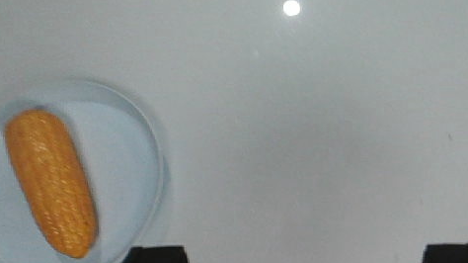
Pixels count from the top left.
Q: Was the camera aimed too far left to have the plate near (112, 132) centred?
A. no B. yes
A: A
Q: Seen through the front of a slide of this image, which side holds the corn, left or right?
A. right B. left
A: B
